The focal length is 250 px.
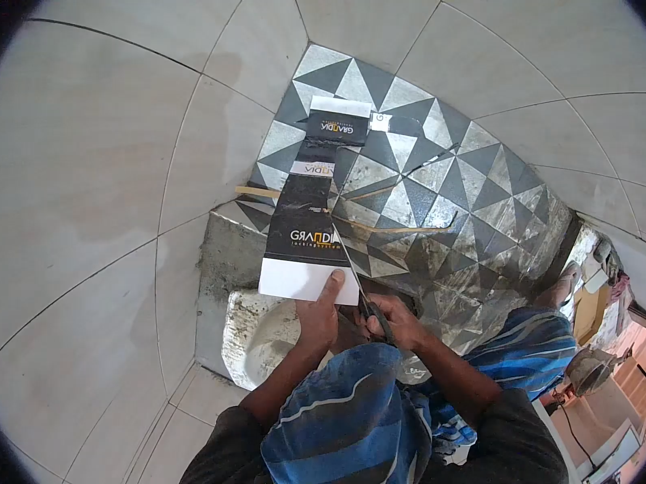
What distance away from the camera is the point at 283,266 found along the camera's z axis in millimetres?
382

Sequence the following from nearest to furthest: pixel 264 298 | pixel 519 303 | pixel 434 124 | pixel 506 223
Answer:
pixel 264 298
pixel 434 124
pixel 506 223
pixel 519 303

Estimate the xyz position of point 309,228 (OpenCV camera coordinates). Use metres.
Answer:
(-0.022, -0.022, 0.402)

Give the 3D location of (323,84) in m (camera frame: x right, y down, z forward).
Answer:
(-0.004, -0.421, 0.567)

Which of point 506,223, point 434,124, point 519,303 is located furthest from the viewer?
point 519,303

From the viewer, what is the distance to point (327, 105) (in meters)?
0.580

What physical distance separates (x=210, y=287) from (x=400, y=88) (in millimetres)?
719

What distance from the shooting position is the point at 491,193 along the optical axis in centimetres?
61.8

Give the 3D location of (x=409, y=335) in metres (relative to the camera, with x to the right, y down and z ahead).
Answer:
(0.127, 0.139, 0.334)

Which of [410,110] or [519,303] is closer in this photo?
[410,110]

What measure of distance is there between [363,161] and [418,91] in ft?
0.847

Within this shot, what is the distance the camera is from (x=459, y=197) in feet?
2.077

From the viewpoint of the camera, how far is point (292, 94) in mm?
579

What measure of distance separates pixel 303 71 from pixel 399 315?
0.633m

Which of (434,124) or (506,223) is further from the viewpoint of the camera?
(506,223)

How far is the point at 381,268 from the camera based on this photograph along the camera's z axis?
57.0 cm

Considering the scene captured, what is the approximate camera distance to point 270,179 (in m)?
0.651

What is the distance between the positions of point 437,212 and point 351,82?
43.7cm

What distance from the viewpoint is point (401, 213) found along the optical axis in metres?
0.666

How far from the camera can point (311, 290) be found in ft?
1.212

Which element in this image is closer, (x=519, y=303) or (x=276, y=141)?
(x=276, y=141)

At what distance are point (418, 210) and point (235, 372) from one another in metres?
0.711

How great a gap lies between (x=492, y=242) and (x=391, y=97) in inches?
21.44
